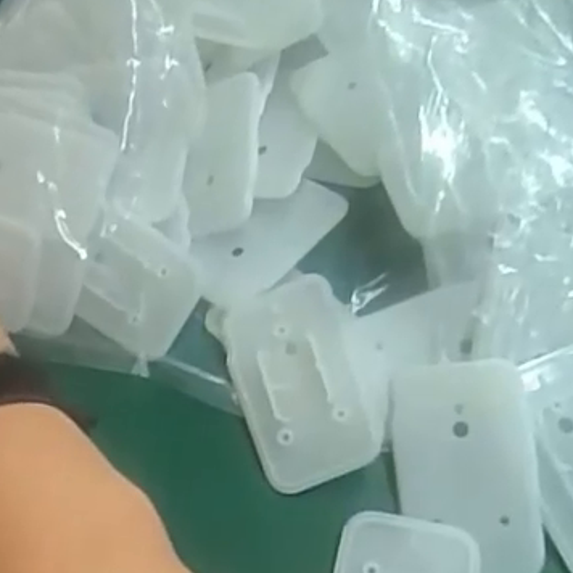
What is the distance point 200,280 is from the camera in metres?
0.34

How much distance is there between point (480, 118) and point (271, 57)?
0.09 meters

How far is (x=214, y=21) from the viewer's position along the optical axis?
36.6 cm

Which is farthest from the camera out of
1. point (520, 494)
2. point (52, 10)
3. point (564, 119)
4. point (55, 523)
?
point (52, 10)

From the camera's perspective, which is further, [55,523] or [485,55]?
[485,55]

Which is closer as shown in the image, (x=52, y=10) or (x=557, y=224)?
(x=557, y=224)

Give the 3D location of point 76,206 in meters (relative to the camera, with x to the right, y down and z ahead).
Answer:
(-0.079, -0.030, 0.334)

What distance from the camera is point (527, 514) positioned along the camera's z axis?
28.7cm

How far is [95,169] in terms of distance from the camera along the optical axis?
0.33 metres

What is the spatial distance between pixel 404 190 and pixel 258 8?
0.353ft

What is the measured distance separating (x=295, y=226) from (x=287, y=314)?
4.6 centimetres

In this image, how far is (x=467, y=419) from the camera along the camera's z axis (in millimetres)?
301

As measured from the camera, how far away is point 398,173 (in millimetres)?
327

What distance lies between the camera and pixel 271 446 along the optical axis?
310mm

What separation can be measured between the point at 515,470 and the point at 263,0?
8.29 inches

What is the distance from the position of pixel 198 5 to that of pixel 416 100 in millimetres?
108

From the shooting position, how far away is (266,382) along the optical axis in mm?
315

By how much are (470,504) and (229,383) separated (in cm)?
9.1

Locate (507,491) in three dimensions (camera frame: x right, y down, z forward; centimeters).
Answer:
(6.9, 6.4, 29.0)

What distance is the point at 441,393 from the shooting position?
0.30m

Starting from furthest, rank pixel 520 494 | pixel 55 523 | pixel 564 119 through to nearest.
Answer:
pixel 564 119 > pixel 520 494 > pixel 55 523

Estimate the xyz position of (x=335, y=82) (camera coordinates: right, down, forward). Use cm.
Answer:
(2.0, -8.4, 36.7)

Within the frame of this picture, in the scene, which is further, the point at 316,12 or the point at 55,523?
the point at 316,12
